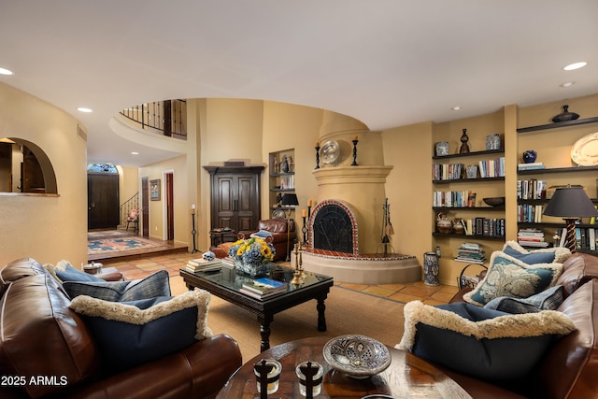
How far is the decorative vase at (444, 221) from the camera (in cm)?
426.6
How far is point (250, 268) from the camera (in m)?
2.879
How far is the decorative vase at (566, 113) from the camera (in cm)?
340.6
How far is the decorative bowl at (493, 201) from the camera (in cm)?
382.8
